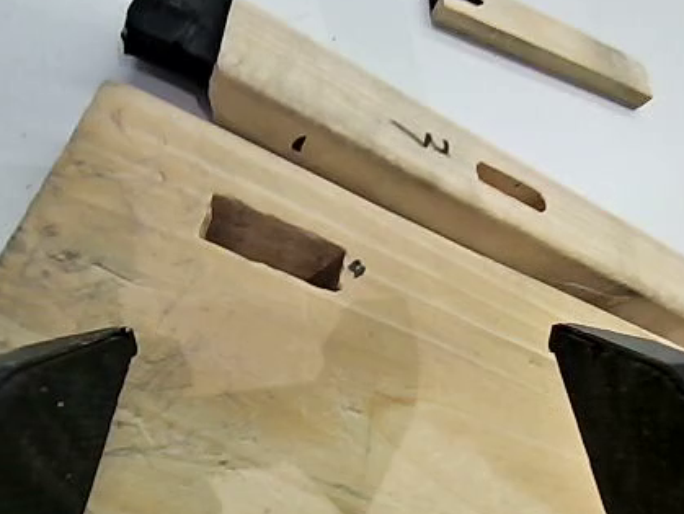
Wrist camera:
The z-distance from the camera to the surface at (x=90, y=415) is 7.8 centimeters.
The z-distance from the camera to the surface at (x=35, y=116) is 14.3 centimeters.
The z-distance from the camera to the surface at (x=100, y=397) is 8.0 centimeters.
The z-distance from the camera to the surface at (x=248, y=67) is 15.3 centimeters.
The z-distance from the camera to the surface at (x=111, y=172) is 11.3 centimeters.
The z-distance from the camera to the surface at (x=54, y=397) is 7.0 centimeters.
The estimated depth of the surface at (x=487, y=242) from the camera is 18.7 centimeters.
